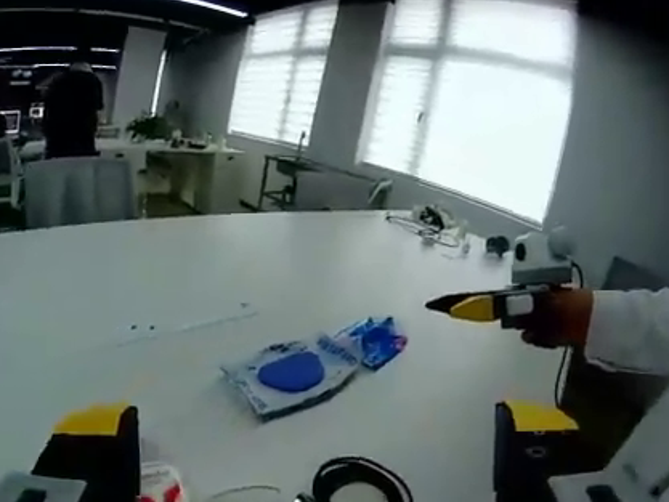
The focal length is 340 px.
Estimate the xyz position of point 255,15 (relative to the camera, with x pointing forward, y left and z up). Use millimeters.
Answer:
(3838, 1056, 3346)

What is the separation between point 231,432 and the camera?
362 millimetres

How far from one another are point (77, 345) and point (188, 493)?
1.001 feet

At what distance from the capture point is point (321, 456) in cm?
36.0

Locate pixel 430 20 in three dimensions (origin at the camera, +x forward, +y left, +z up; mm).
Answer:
(2361, -862, 2012)

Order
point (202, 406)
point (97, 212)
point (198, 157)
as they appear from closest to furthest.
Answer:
point (202, 406) < point (97, 212) < point (198, 157)

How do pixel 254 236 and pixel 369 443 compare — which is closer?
pixel 369 443

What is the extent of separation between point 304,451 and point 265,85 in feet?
14.04

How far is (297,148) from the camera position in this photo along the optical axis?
3.56 metres

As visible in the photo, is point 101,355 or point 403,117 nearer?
point 101,355

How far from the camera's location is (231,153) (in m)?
3.39

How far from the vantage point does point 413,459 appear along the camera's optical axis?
0.38 m

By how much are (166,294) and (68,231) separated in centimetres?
47.3

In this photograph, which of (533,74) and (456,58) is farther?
(456,58)

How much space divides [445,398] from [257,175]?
3743 millimetres

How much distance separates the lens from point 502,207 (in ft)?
7.39

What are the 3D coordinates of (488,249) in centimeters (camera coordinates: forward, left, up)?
(161.1, -79.1, 1.3)

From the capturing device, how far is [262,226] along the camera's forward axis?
1.17 m

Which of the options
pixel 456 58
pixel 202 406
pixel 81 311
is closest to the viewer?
pixel 202 406

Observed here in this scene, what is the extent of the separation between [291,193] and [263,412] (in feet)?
9.61

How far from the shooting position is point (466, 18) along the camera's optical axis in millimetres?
2153

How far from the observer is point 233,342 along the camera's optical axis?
535mm

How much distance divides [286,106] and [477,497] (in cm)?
395.7
